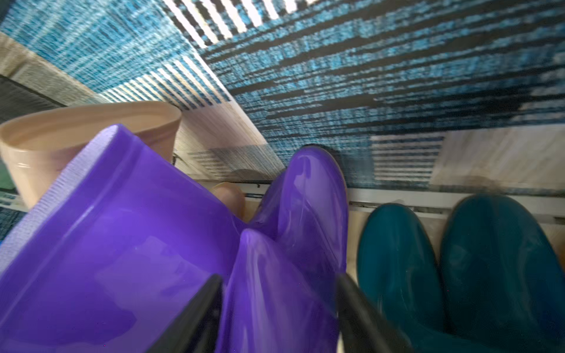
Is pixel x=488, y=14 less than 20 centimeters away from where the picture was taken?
Yes
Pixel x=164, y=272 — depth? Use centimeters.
15.3 centimeters
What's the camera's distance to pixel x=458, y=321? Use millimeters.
181 millimeters
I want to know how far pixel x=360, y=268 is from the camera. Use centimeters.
24.2 centimeters
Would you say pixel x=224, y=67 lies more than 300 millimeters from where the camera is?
No
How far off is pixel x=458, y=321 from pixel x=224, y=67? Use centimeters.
31.3 centimeters
